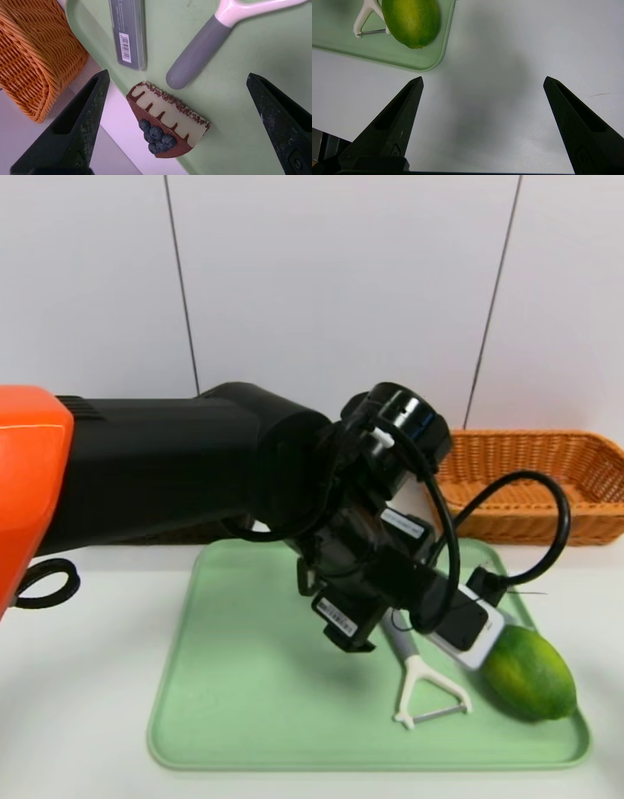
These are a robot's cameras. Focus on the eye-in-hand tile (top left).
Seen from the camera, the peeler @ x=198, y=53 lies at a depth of 157 millimeters.
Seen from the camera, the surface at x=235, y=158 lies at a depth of 221 millimeters.
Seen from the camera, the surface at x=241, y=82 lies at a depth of 165 millimeters.
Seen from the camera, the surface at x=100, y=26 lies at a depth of 238 millimeters.
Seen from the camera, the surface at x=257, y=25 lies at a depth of 135 millimeters.
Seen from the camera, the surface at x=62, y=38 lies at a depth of 240 millimeters.
